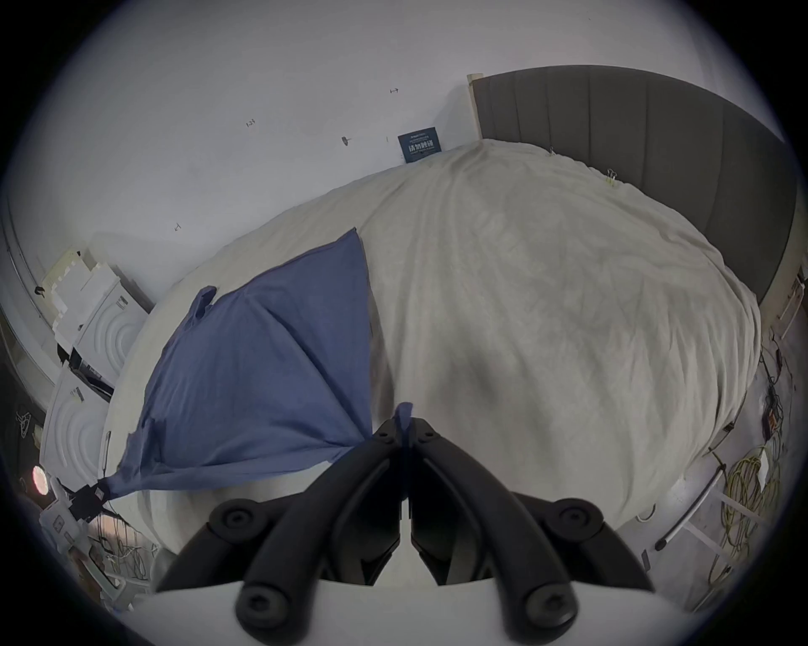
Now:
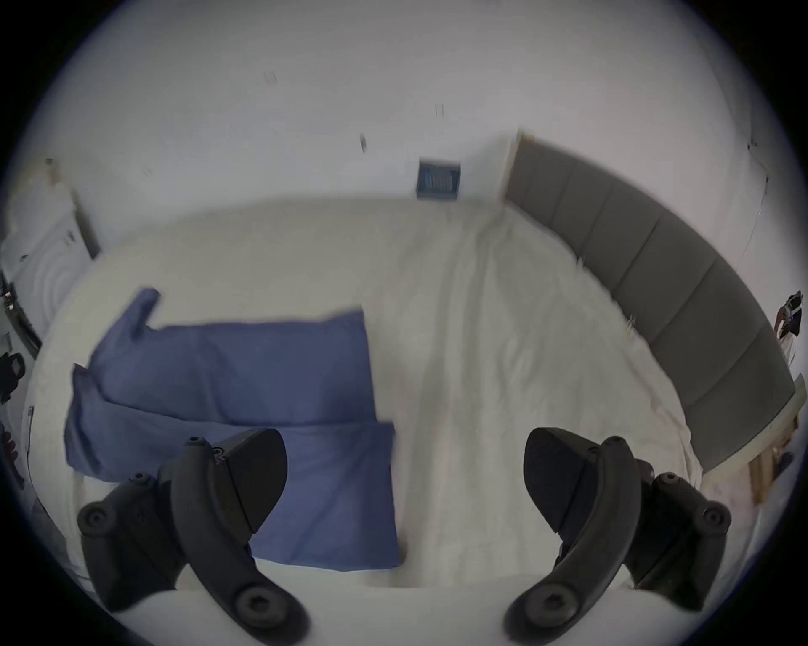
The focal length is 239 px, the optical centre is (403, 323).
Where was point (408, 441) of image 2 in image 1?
[394, 292]
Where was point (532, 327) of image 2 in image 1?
[502, 201]
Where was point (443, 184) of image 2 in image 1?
[425, 147]
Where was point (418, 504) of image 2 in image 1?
[403, 333]
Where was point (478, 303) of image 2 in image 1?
[450, 201]
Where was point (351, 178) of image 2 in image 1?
[345, 170]
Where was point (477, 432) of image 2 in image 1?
[454, 273]
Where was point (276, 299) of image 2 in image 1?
[297, 253]
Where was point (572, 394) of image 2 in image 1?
[553, 234]
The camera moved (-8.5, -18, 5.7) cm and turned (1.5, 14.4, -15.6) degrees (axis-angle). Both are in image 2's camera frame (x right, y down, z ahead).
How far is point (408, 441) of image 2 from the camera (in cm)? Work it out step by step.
In image 1: (394, 292)
Lens distortion: too large to triangulate
Depth ≈ 24.9 cm
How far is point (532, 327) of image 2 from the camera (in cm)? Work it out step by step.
In image 1: (502, 201)
Lens distortion: too large to triangulate
Depth ≈ 37.5 cm
